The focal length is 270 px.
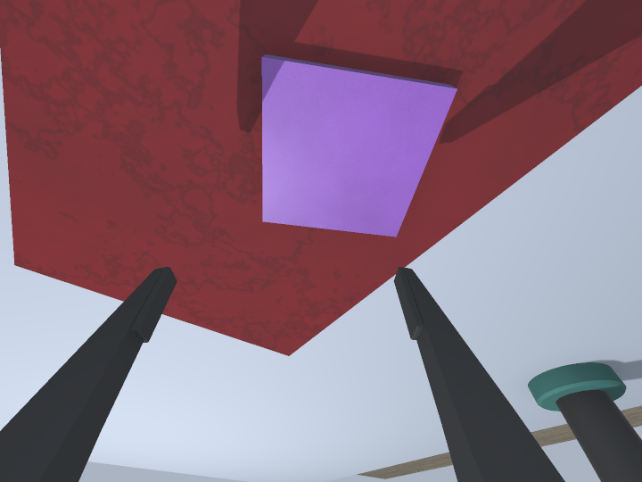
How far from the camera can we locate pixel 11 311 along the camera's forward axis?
0.255 metres

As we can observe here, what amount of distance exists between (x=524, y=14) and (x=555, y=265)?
0.176 metres

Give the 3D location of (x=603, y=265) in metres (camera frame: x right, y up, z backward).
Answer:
(0.216, -0.019, -0.206)

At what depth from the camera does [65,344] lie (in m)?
0.293

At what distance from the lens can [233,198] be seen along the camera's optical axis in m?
0.169

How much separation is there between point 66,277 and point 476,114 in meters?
0.310

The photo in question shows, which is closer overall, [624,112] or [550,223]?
[624,112]

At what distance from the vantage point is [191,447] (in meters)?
0.570

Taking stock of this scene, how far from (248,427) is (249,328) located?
1.087 feet

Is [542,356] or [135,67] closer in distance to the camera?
[135,67]

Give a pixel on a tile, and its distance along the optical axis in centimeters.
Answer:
[345, 144], 13.6 centimeters

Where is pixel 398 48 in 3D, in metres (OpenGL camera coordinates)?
(0.034, 0.084, -0.118)

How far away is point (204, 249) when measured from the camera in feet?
0.646

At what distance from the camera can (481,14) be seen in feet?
0.362

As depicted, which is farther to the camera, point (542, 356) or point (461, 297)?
point (542, 356)

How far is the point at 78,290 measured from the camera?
0.764ft

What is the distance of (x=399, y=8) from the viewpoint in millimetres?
109

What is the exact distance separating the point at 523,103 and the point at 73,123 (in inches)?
8.98
